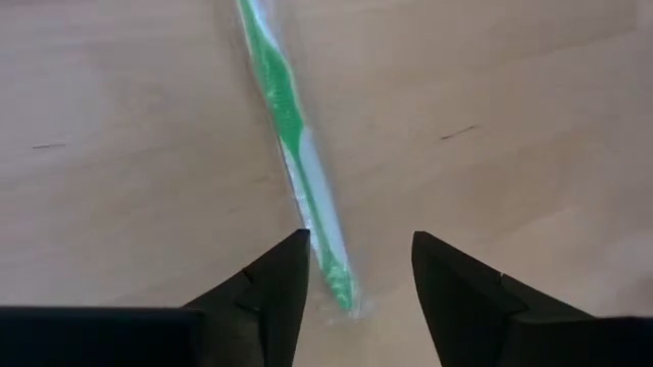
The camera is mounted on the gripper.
Question: How much distance separates the camera from the green toothbrush at pixel 295,153? Tell me briefly.
Answer: About 5.0 inches.

Question: Estimate the distance between the camera and pixel 71,335. Tell me briefly.
Answer: 1.4 inches from the camera.

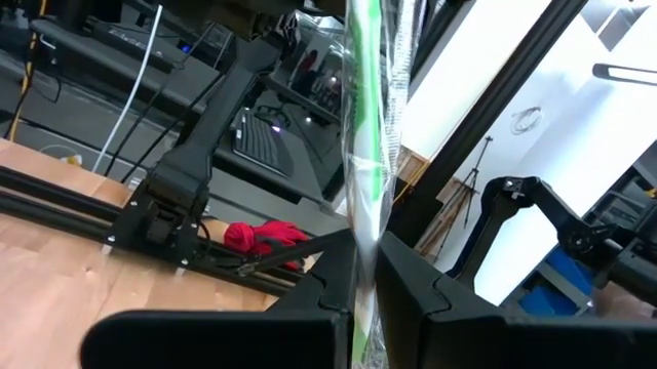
Question: How much distance separates the camera from the wrapped toothbrush at pixel 366,219? Tell me briefly.
Answer: About 4.2 inches.

Question: Estimate the distance between the camera and pixel 271,287. Tell me briefly.
Answer: 24.0 inches from the camera.

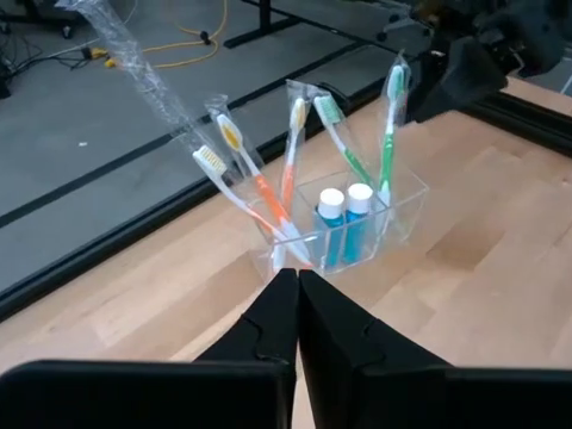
Question: How much distance separates the camera from pixel 360,205? Tell me briefly.
Answer: About 15.4 inches.

Question: Estimate the distance between the camera and the wrapped green toothbrush at pixel 393,88. Tell me briefly.
Answer: 15.6 inches from the camera.

